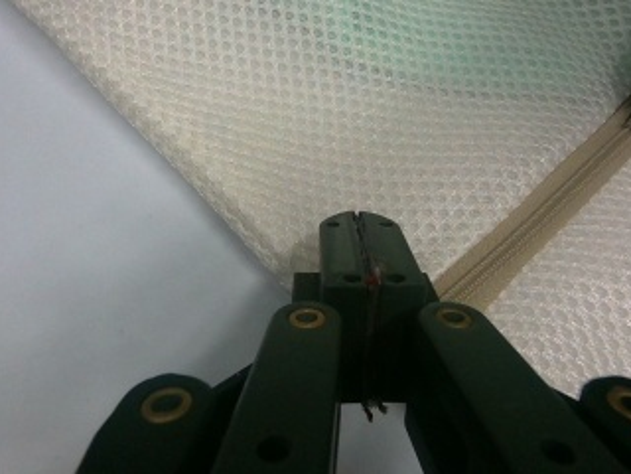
Nearer to camera: point (95, 421), or point (178, 58)?
Answer: Point (95, 421) is the nearer one.
Point (436, 360) vs point (213, 275): is the first one nearer the camera? Answer yes or no.
Answer: Yes.
At what distance from the camera does point (158, 210) appear? (Unit: cm)
Answer: I'd estimate 12.0 centimeters.
Could you check if point (81, 376) is closer to the camera than 20 centimeters? Answer yes or no.
Answer: Yes.
